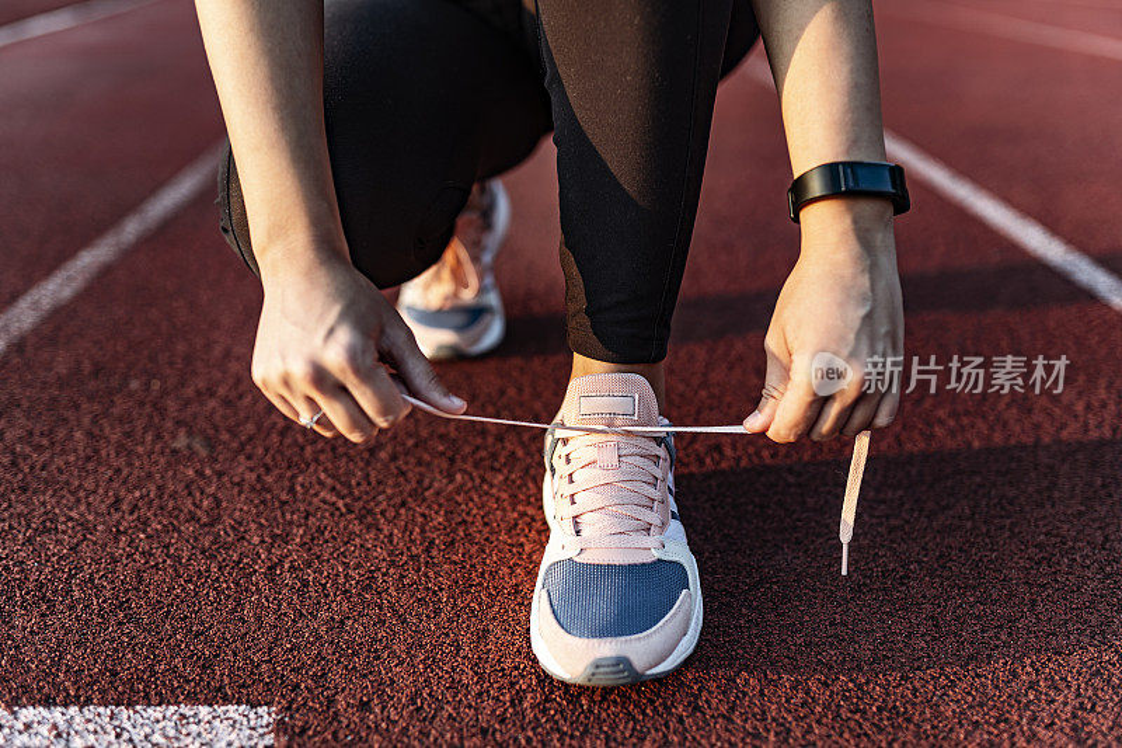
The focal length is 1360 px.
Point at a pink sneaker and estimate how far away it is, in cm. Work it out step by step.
Pixel: (612, 545)
Edges: (609, 374), (614, 682)
Size in the image = sqrt((614 - 609)^2 + (682 - 374)^2) = 308 px
Real size: about 19.0 cm
Distance from the camera = focal length * real size / size in the image = 1360 * 19.0 / 308 = 83.9 cm
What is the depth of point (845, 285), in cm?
74.9
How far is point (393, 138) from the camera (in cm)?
87.2
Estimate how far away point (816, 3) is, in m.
0.782
